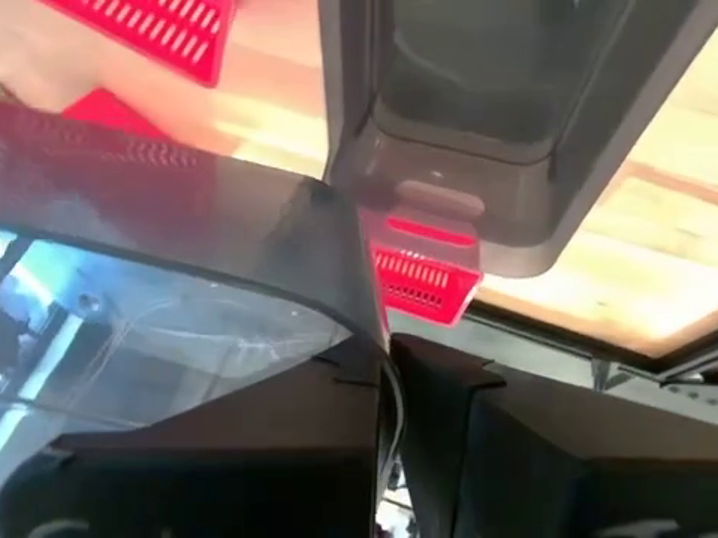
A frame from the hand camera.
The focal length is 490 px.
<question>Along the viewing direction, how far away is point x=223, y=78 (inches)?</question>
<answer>14.5 in, roughly.</answer>
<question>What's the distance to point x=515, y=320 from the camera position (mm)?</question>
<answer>Somewhere near 506 mm.</answer>
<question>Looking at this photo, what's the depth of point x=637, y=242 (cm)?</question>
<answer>Close to 37.4 cm.</answer>
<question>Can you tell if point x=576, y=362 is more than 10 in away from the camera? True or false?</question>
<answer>true</answer>
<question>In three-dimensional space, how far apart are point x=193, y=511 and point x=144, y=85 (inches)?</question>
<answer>Straight line: 17.2 in.</answer>
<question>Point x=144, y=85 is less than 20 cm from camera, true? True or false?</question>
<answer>false</answer>
